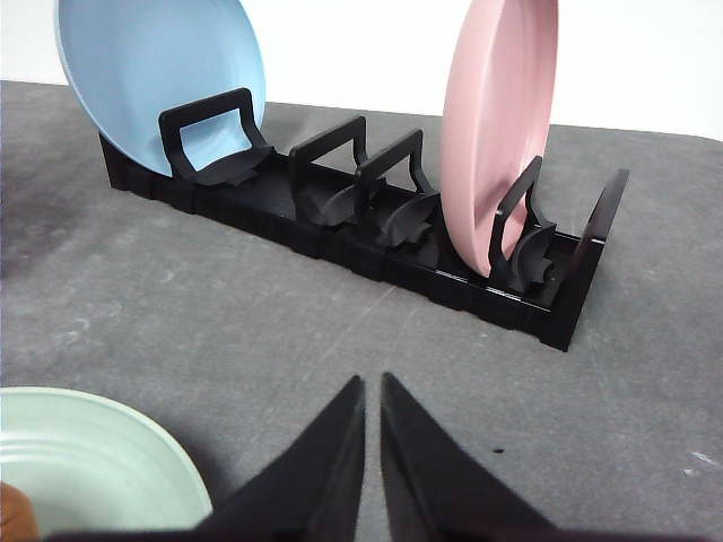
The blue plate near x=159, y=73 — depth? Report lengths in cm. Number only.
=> 43.9
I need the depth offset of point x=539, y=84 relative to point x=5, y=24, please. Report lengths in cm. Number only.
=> -25.5
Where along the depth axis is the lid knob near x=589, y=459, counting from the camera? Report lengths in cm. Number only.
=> can't see any lid knob
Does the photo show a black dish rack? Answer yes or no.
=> yes
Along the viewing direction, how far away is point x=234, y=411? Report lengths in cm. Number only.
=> 25.8
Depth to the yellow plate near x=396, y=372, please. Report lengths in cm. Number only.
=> not in the image
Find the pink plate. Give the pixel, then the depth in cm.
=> x=497, y=125, 37.6cm
